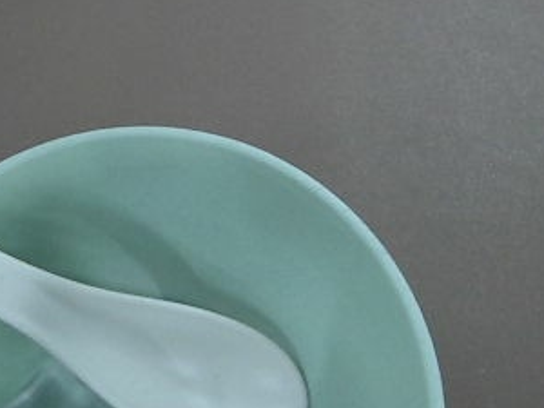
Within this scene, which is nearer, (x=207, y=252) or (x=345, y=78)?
(x=207, y=252)

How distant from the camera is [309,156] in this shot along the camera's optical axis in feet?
0.892

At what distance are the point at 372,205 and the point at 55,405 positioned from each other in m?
0.112

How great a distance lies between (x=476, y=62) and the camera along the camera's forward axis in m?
0.289

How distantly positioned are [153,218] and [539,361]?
11.3 centimetres

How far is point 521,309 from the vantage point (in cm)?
25.1

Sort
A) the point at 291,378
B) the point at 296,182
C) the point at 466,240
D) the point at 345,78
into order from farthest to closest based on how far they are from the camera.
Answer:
the point at 345,78, the point at 466,240, the point at 291,378, the point at 296,182

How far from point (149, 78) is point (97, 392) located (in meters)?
0.118

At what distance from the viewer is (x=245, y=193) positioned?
21.2cm

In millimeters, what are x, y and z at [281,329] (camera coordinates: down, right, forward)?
(34, 2, 230)

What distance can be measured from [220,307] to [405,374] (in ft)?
0.205

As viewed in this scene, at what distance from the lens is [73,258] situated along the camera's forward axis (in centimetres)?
23.1

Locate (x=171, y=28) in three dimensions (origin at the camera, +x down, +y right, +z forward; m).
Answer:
(-0.063, -0.036, 0.295)

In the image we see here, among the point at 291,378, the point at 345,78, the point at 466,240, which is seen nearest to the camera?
the point at 291,378

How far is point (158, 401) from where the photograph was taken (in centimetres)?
21.6

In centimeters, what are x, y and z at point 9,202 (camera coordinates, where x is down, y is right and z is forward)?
(0.0, -6.7, 21.0)

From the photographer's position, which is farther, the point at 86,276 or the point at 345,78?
the point at 345,78

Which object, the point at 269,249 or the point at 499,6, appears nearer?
the point at 269,249

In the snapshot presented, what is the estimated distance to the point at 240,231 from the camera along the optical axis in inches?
8.69

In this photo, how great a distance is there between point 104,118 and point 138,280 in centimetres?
6.8

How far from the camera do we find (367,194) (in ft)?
0.874

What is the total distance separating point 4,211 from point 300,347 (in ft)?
0.282

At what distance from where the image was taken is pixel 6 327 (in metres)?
0.221
